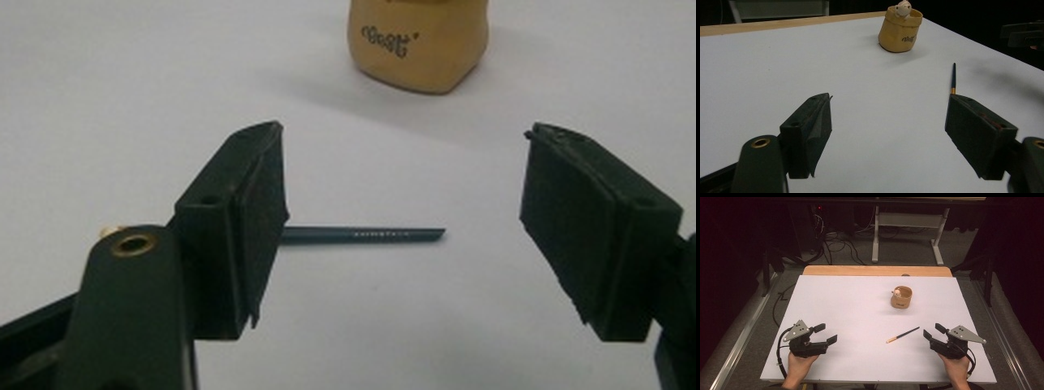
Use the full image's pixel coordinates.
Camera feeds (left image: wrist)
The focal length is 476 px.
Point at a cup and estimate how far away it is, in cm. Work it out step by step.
Location: (419, 2)
Opposite edges: (351, 1), (486, 9)
Size in pixels = sqrt((486 - 351)^2 + (9 - 1)^2) = 135 px
True size: about 7.4 cm
Distance from the camera = focal length * true size / size in pixels = 476 * 7.4 / 135 = 26.1 cm
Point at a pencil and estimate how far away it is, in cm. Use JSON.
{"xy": [365, 235], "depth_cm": 19.9}
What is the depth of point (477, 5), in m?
0.250
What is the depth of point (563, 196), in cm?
9.0
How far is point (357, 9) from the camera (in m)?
0.269
